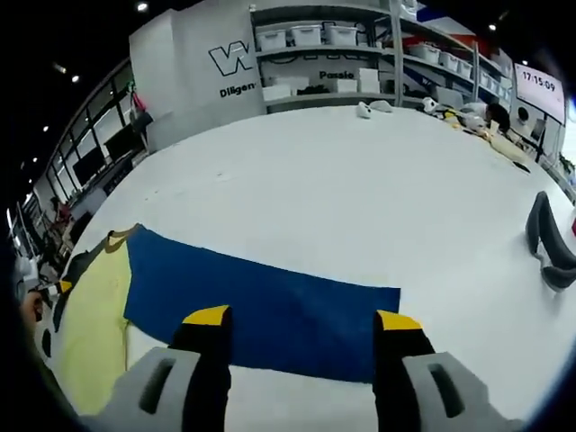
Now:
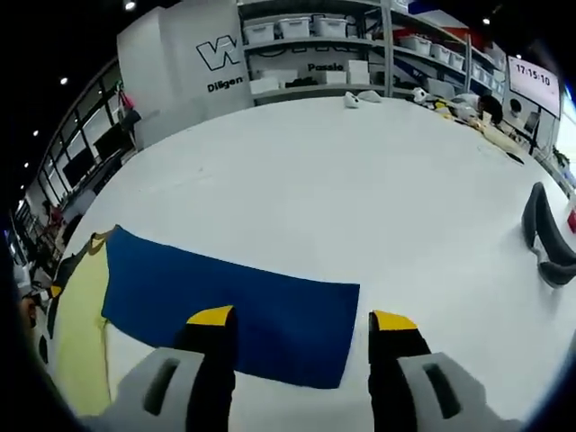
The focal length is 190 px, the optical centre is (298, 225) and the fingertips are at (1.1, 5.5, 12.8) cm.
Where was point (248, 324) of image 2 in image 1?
[265, 321]
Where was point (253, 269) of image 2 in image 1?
[278, 269]
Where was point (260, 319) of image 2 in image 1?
[284, 316]
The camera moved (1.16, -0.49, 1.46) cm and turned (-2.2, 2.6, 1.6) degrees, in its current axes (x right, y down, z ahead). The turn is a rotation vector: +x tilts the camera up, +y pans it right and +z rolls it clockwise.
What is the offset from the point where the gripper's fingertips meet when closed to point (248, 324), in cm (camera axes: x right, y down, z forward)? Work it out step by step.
In image 1: (265, 321)
Lens distortion: too large to triangulate
Depth ~ 13.7 cm
Right of the camera ~ -4.1 cm
Down from the camera ~ 8.1 cm
From the fingertips = (right, down, depth) - fingertips = (-4.1, 8.1, 13.7) - (1.1, 5.5, 12.8) = (-5.2, 2.6, 0.9) cm
Between the fingers? no
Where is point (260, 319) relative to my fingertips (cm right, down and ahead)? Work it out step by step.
In image 1: (284, 316)
Lens distortion: too large to triangulate
Depth ~ 14.0 cm
Right of the camera ~ -3.1 cm
Down from the camera ~ 7.8 cm
From the fingertips = (right, down, depth) - fingertips = (-3.1, 7.8, 14.0) - (1.1, 5.5, 12.8) = (-4.2, 2.3, 1.2) cm
Between the fingers? no
